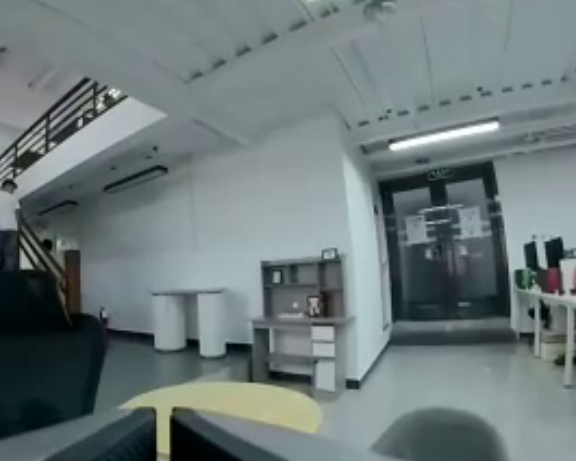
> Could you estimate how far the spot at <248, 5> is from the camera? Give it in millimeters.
1948 millimeters.
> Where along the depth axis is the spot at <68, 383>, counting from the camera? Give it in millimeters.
646 millimeters.
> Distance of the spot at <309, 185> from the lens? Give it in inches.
136.9 inches.
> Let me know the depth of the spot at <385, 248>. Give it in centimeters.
514.6 centimeters.
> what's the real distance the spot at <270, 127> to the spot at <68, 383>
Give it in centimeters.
346.7 centimeters.
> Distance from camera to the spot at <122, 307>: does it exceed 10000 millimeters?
No.
